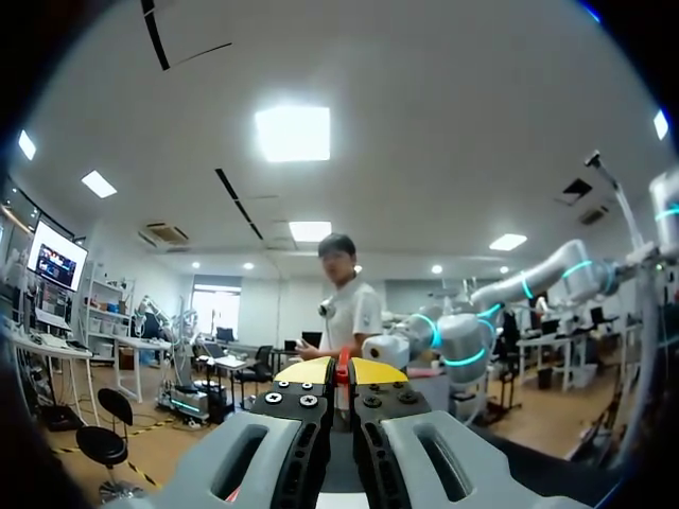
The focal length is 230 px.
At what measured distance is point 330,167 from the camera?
6.684ft

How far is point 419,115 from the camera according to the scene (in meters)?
1.416

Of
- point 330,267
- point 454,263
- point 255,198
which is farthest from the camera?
point 454,263

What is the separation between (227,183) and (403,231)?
257.5 cm

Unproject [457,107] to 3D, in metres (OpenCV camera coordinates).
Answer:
(0.878, -1.203, 1.278)

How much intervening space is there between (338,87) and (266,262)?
369.9 cm

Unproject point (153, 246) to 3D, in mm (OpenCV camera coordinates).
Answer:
(-3866, -315, 3311)

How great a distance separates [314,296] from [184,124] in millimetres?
4359

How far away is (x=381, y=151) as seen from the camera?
6.022ft

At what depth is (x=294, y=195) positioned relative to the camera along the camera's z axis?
97.37 inches

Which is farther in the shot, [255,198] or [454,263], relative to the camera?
[454,263]

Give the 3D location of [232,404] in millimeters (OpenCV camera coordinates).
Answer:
(-1455, 1854, 2227)

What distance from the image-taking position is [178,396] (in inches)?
63.48

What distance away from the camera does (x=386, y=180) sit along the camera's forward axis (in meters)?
2.241

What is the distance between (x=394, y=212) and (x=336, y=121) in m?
1.583

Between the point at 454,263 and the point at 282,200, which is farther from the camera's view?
the point at 454,263

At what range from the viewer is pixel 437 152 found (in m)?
1.794

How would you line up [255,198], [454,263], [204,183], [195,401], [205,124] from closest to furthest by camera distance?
[205,124] → [195,401] → [204,183] → [255,198] → [454,263]

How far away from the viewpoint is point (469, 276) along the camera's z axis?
207.21 inches

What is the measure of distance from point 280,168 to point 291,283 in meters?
3.546

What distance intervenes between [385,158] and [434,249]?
266.3 cm

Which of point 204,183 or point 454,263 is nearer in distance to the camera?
point 204,183

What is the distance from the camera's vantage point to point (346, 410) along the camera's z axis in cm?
84.6
